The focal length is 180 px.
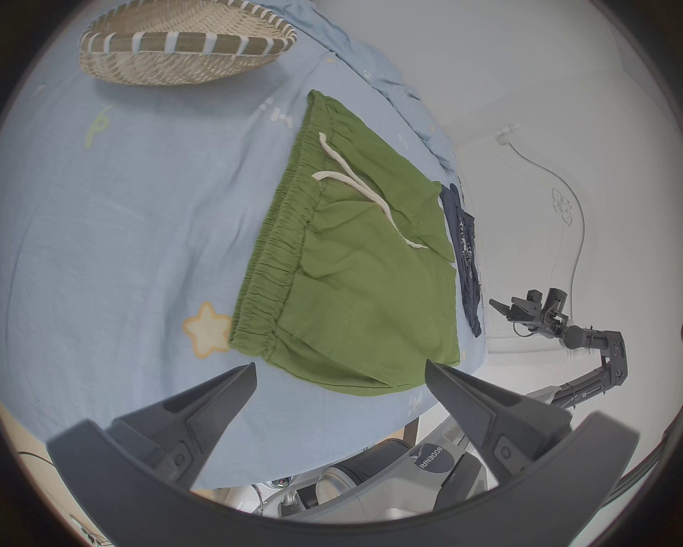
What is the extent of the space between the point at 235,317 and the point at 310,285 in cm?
6.0

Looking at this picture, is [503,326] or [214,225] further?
[503,326]

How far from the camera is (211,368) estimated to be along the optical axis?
10.3cm

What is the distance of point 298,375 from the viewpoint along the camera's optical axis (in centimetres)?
13.0

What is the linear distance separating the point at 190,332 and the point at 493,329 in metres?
1.09

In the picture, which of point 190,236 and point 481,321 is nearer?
point 190,236

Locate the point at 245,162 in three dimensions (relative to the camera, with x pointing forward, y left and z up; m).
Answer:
(0.144, 0.090, 0.104)

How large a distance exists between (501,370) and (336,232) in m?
1.04

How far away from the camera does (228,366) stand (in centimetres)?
11.1

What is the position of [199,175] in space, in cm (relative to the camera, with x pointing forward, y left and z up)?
(11.5, 11.5, 8.0)

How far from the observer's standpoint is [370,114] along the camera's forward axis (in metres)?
0.35

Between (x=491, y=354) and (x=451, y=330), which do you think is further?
(x=491, y=354)

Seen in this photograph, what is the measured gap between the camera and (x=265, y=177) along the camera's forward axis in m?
0.16

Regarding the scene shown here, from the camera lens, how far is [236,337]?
0.11 metres

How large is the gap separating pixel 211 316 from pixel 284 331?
0.178ft

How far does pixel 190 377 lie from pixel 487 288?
111.8 centimetres

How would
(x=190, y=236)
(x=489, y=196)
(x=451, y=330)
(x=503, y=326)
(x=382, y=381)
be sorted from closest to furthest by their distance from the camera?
(x=190, y=236)
(x=382, y=381)
(x=451, y=330)
(x=503, y=326)
(x=489, y=196)

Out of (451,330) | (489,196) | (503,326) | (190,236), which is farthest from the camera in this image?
(489,196)

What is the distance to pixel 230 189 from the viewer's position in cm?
13.3

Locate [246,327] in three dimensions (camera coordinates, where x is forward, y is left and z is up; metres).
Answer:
(0.110, 0.062, -0.035)

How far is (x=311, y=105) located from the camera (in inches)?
7.77

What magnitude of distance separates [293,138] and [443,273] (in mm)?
415

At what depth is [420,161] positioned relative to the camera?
52.2 cm
